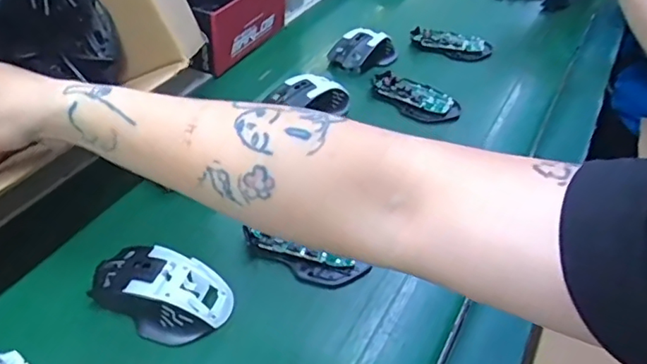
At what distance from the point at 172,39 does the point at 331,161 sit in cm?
28.0

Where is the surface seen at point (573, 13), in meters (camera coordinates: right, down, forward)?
(0.426, -0.290, 0.968)

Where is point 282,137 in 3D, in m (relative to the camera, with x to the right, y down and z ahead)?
(-0.025, -0.027, 0.323)

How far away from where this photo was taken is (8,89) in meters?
0.352

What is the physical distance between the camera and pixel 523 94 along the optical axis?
0.736 meters

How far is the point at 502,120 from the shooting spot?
681 mm

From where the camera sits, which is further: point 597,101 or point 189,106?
point 597,101

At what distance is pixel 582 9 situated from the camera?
981 millimetres

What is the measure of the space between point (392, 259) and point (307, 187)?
6.5 cm

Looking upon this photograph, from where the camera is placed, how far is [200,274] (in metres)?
0.449

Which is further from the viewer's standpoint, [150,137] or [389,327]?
[389,327]

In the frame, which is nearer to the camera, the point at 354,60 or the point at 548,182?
the point at 548,182

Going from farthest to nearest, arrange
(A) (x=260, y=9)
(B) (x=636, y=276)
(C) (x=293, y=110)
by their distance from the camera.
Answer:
1. (A) (x=260, y=9)
2. (C) (x=293, y=110)
3. (B) (x=636, y=276)

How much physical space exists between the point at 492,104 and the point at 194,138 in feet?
1.573

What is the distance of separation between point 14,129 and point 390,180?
0.813 ft

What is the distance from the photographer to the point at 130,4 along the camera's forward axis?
1.713ft

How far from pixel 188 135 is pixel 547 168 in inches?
8.04

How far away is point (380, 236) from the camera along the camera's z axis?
0.320m

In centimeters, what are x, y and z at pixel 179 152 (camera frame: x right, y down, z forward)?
(-9.1, -1.9, 34.1)

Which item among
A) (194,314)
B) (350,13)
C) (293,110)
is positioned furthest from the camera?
(350,13)

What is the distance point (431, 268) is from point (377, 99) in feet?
1.382

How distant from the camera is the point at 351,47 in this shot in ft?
2.481

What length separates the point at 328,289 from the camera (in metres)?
0.477
